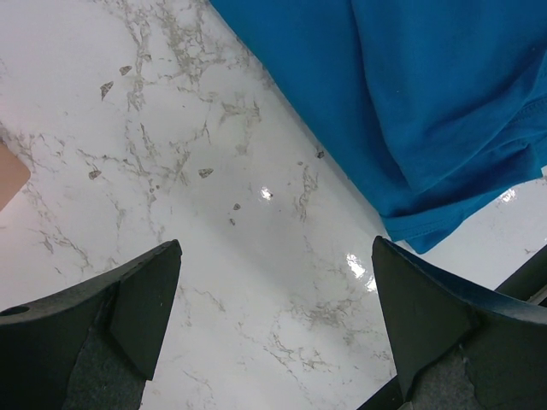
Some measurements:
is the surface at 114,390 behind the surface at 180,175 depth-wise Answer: No.
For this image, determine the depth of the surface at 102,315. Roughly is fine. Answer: 0.08 meters.
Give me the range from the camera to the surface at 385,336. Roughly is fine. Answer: 0.26 meters.
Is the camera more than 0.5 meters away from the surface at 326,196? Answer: No.
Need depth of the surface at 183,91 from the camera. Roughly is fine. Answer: 0.23 meters.
